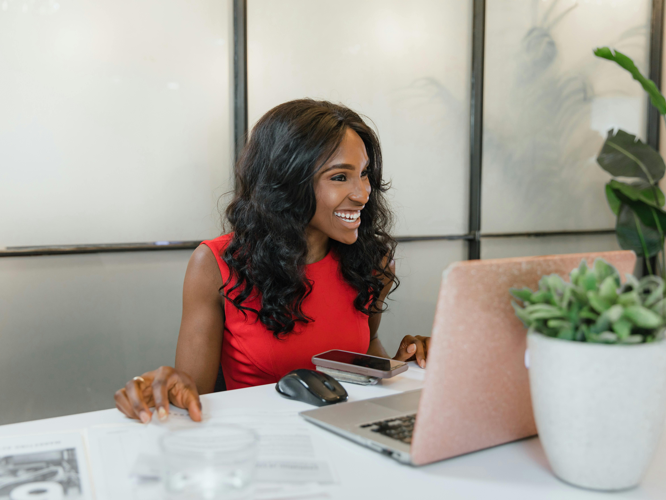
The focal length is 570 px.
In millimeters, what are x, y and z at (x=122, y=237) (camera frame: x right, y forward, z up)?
(-803, 2179, 48)

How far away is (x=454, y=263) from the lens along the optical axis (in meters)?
0.66

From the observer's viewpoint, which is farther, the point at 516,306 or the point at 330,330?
the point at 330,330

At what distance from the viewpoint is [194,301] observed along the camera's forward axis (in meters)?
1.45

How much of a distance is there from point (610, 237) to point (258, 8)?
8.35 ft

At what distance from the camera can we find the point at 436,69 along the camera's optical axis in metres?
2.91

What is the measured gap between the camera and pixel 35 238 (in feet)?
6.62

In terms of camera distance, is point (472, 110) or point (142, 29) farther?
point (472, 110)

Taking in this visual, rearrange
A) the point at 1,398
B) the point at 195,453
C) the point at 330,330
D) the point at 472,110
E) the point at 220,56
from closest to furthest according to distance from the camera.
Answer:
the point at 195,453 < the point at 330,330 < the point at 1,398 < the point at 220,56 < the point at 472,110

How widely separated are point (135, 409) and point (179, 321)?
1.41 meters

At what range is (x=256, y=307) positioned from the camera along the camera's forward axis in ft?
4.89

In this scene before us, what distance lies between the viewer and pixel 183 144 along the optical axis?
7.45 ft

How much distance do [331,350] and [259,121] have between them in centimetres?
71

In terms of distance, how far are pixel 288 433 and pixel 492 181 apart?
2516mm

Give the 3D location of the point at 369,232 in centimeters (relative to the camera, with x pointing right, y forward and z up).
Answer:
(12, 177, 5)

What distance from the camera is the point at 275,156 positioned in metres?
1.54

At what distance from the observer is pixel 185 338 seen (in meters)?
1.42

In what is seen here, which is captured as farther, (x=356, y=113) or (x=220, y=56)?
(x=220, y=56)

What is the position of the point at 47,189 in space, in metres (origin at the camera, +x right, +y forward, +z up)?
(-1.01, 2.02, 0.22)

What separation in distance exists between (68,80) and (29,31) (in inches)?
7.6

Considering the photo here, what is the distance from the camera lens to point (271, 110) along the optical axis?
5.24 feet

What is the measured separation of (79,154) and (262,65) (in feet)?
2.76

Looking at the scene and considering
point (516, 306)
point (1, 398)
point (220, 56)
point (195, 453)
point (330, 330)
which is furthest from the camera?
point (220, 56)
